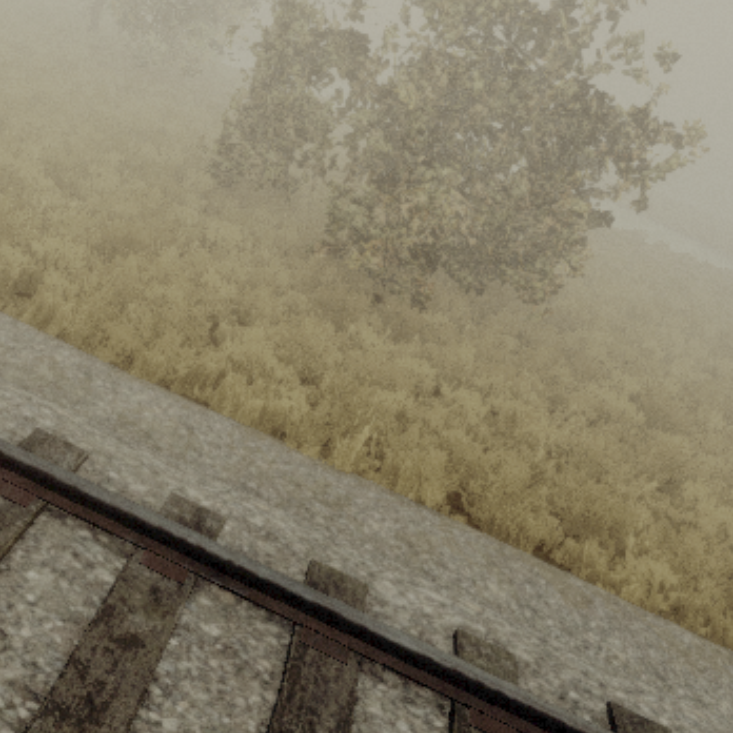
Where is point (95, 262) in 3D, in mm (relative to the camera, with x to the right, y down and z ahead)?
(-3452, -1333, 8091)

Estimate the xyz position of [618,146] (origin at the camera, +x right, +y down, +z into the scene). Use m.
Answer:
(3.87, -3.50, 10.77)

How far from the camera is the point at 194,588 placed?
4.10m

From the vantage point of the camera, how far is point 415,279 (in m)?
10.5

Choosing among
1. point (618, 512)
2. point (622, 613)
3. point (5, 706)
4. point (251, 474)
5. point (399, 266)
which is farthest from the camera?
point (399, 266)

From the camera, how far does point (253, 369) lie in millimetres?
7255

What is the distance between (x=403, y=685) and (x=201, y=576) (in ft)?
4.38

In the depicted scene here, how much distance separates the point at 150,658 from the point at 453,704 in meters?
1.78

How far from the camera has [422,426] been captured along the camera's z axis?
7695 mm

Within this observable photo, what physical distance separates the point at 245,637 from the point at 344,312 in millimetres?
5778

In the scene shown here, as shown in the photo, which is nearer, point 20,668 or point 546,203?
point 20,668

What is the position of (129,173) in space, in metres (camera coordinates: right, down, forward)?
(-4.07, -3.30, 10.79)

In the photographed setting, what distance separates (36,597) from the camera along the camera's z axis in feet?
11.8

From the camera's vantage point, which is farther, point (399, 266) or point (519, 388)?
point (399, 266)

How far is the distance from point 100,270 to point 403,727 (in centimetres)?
557

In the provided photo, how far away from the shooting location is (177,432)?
5457 mm

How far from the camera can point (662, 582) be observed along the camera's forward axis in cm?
729

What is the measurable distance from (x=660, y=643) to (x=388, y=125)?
847 cm

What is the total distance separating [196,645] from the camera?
12.5ft

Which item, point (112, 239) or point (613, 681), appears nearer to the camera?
point (613, 681)

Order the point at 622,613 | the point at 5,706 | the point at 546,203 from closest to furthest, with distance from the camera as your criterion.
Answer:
1. the point at 5,706
2. the point at 622,613
3. the point at 546,203

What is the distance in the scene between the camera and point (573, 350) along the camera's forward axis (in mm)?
12347

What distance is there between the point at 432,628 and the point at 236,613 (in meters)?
1.36
